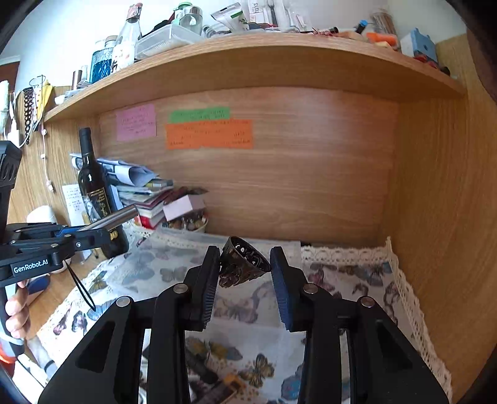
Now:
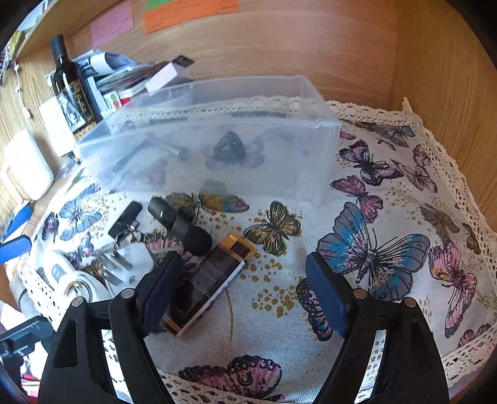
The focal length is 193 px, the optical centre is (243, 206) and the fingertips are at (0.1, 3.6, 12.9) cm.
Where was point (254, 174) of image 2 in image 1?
[248, 328]
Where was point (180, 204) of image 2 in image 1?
[196, 348]
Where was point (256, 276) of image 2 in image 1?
[243, 397]
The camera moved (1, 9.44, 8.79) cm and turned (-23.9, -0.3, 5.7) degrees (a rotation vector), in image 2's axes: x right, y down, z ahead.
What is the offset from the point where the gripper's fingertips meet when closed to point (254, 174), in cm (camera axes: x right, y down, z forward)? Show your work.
In image 1: (248, 328)
Lens distortion: too large to triangulate
Depth by eye ~ 14.6 cm
Right of the camera = (x - centre x) * depth / focal length = (254 - 243) * 14.6 / 193 = 0.8 cm
Down from the camera = (y - centre y) * depth / focal length = (174 - 206) * 14.6 / 193 = -2.4 cm
Offset = (right, down, depth) - fingertips = (0.8, -2.4, 14.6) - (0.1, 3.6, 12.9) = (0.7, -6.0, 1.7) cm
Between the fingers? no
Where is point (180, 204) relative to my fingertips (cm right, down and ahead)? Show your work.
In image 1: (196, 348)
Lens distortion: too large to triangulate
Depth by eye ~ 16.6 cm
Right of the camera ~ -5.6 cm
Down from the camera ~ -0.2 cm
Offset = (right, down, depth) - fingertips = (-5.6, -0.2, 16.6) - (0.1, 3.6, 12.9) = (-5.7, -3.8, 3.7) cm
Between the fingers? no
